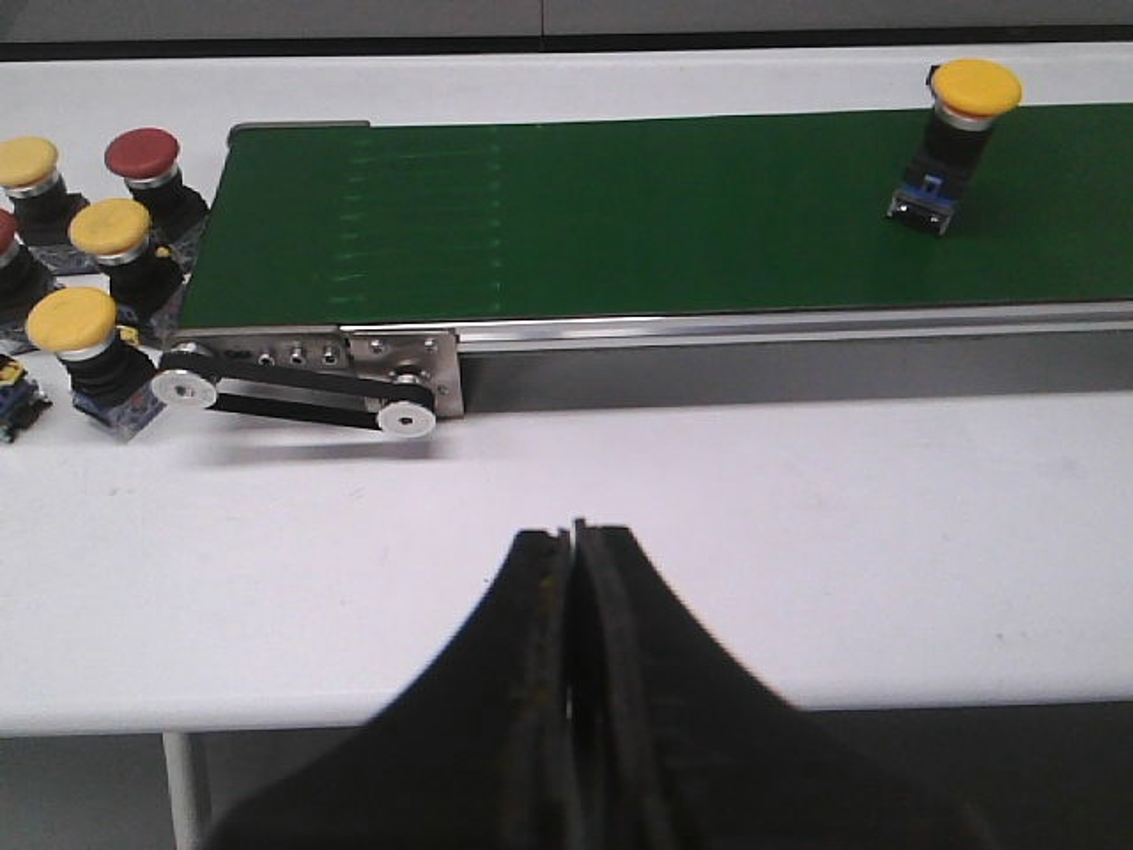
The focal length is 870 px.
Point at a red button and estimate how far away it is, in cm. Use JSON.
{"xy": [138, 154], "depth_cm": 46.6}
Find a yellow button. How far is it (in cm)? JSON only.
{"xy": [974, 87], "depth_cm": 38.9}
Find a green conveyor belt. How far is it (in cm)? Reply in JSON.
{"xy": [344, 225], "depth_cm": 44.0}
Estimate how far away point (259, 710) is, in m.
0.364
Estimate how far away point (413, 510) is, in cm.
41.9
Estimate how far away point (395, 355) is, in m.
0.409
